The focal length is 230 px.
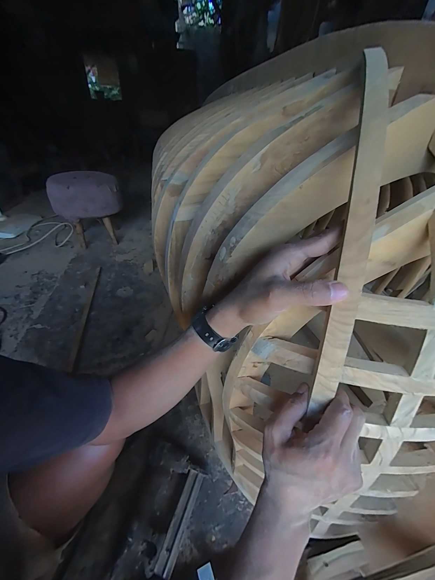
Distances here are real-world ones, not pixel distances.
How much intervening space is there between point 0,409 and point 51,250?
1629 mm

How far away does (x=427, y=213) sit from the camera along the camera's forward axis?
9.23 inches

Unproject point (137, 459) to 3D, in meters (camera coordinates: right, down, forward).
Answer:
(-0.230, 0.484, 0.667)

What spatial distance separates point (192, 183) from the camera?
38.4 cm

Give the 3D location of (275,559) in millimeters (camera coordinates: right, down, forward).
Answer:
(52, 242, 210)

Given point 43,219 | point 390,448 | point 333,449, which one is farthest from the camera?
point 43,219

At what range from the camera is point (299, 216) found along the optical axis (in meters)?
0.301

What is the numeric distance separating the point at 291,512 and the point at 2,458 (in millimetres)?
297

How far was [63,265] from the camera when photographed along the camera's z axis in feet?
4.630

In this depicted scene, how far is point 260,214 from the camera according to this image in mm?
292

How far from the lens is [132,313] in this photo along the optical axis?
1.148 metres

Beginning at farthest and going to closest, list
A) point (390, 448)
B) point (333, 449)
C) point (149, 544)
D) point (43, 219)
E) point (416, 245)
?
point (43, 219) > point (149, 544) > point (390, 448) > point (416, 245) > point (333, 449)

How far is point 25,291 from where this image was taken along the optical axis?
1.228 m

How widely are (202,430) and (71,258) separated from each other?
134.1 cm

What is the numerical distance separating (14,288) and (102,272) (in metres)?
0.444

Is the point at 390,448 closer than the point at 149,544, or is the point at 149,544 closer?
the point at 390,448

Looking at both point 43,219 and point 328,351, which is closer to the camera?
point 328,351

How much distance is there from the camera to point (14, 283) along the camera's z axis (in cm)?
129.4

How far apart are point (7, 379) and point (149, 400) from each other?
15.6 cm

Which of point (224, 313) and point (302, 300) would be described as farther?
point (224, 313)

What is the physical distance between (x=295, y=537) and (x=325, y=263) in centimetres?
27.5

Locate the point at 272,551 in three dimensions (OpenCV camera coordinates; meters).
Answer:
(0.050, 0.238, 0.212)

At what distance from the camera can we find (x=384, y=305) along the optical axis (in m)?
0.234
